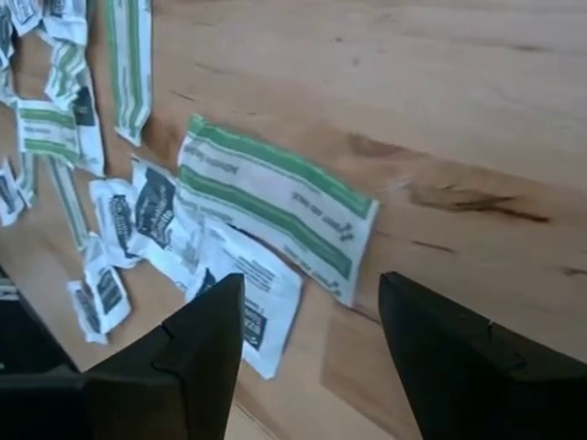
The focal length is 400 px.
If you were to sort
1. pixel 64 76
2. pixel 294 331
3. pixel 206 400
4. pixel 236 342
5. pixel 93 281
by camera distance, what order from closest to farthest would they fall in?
pixel 206 400 < pixel 236 342 < pixel 294 331 < pixel 64 76 < pixel 93 281

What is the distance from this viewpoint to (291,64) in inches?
4.12

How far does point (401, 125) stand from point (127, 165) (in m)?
0.132

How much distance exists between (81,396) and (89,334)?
28.6 centimetres

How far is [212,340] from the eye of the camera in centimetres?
7.1

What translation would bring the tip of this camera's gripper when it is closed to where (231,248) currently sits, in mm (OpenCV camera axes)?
(-29, -8, 30)

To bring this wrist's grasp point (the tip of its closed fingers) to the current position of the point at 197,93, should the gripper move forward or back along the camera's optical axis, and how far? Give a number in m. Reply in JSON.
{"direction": "forward", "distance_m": 0.023}

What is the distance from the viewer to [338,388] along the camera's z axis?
126 millimetres

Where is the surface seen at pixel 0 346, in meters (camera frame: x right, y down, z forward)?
(-0.449, 0.194, 0.586)

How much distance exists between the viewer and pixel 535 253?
3.11 inches

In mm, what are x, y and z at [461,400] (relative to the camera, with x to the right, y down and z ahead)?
(29, 31, 69)

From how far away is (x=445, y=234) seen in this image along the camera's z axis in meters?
0.090

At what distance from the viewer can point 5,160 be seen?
1.006 feet

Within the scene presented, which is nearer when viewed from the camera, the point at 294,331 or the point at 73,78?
the point at 294,331

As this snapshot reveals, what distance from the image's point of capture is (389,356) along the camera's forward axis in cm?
11.0

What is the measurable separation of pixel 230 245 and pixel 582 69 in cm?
10.7

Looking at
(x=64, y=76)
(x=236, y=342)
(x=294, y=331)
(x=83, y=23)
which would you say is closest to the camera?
(x=236, y=342)

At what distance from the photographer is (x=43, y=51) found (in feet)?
0.657

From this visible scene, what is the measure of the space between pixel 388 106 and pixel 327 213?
0.032 meters

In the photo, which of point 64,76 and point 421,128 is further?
point 64,76

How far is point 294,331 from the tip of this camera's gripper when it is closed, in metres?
0.031

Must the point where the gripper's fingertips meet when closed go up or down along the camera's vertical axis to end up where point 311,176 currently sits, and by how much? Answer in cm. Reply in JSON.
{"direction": "up", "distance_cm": 3.0}

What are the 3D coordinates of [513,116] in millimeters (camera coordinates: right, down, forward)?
(41, -20, 75)

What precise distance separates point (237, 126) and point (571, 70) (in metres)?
0.086

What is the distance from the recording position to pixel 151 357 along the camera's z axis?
0.061 metres
